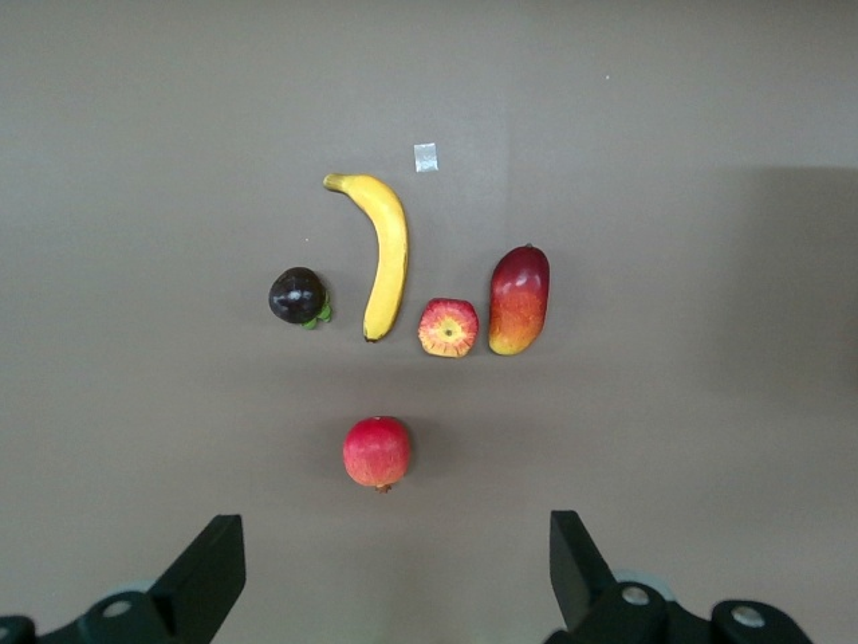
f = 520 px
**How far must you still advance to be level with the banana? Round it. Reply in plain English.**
Depth-wise, along the approach, the banana lies in front of the fingers by 16 in.

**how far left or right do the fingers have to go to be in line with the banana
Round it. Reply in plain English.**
The TCP must translate sideways to align with the banana, by 2 in to the left.

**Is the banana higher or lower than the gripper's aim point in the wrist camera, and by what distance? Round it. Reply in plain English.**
To bring the jaws onto the banana vertically in the wrist view, the gripper should travel 7 in up.

